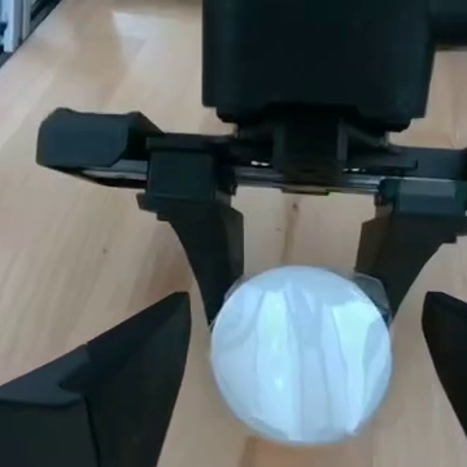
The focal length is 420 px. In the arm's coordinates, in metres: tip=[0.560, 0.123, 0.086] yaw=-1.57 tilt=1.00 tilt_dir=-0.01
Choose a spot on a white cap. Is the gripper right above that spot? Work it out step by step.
White cap: pixel (302, 358)
Where the gripper would land: (305, 307)
Error right in the image ≈ -0.002 m
Error up in the image ≈ -0.016 m
Image right, in the arm's axes = (cos(yaw), sin(yaw)) = (cos(-1.57), sin(-1.57)) = (0.001, -1.000)
Image up, in the arm's axes = (-sin(yaw), cos(yaw)) = (1.000, 0.001)
Move = error right × image right + error up × image up = -0.002 × (0.001, -1.000) + (-0.016) × (1.000, 0.001) = (-0.016, 0.002) m
New position = tip + move = (0.560, 0.123) + (-0.016, 0.002) = (0.544, 0.125) m
Distance to move = √((-0.016)² + 0.002²) = 0.016 m
Lined up (within 0.02 m)? 0.016 < 0.02, so yes
